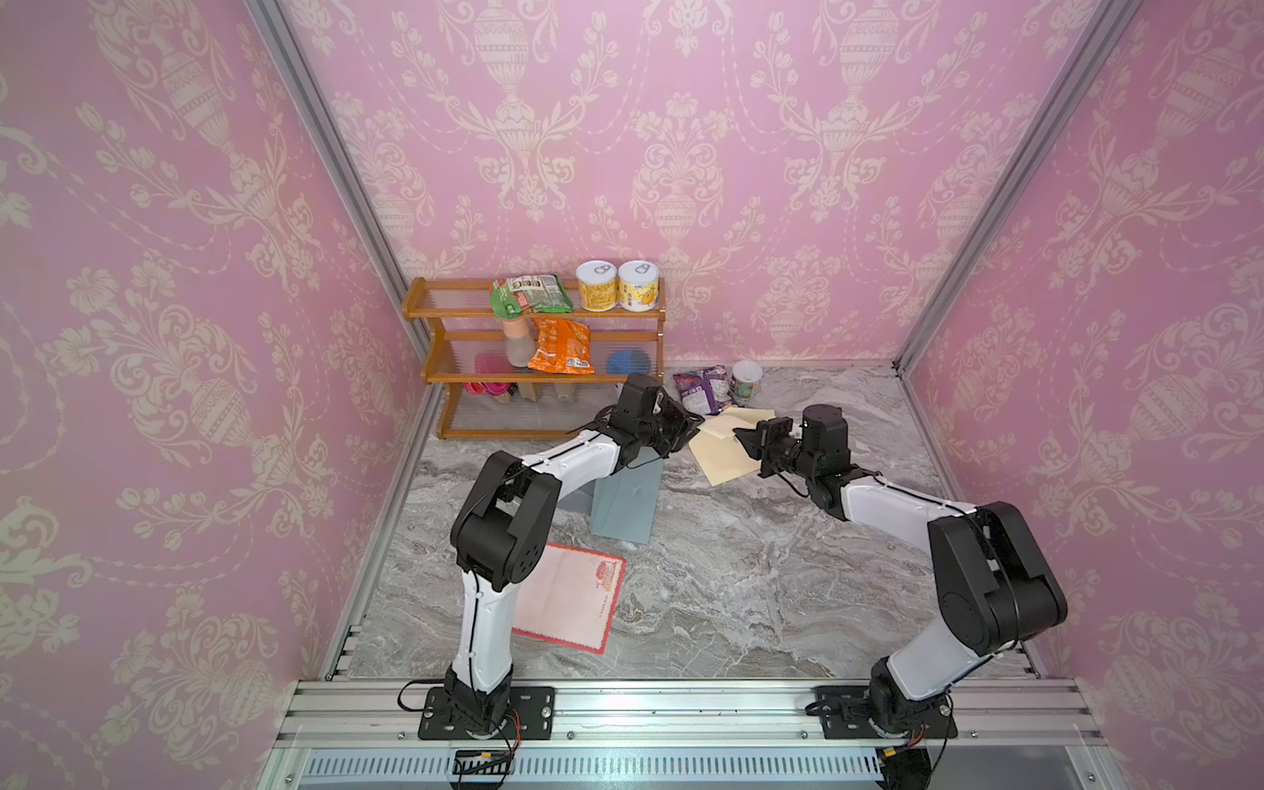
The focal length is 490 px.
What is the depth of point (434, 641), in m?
0.83
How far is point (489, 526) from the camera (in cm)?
54.9
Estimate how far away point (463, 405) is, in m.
1.15
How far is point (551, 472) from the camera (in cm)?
57.9
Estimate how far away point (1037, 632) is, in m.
0.48
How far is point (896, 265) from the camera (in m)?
1.04
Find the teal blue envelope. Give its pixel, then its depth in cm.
(624, 506), 97.7 cm
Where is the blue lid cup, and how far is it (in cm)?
(630, 361), 107.8 cm
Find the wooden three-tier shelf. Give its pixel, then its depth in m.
(482, 331), 1.179 m
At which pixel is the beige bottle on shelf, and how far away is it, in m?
(521, 345), 0.986 m
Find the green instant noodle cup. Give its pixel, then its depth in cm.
(746, 374), 112.1 cm
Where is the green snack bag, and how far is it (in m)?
(511, 299), 0.883 m
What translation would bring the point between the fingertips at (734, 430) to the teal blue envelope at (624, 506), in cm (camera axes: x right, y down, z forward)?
-20.9, 15.5, 5.7
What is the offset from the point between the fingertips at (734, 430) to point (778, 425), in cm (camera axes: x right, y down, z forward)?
5.9, -1.1, -8.8
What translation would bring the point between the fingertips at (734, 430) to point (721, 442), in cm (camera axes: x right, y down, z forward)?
-0.2, 3.3, 14.5
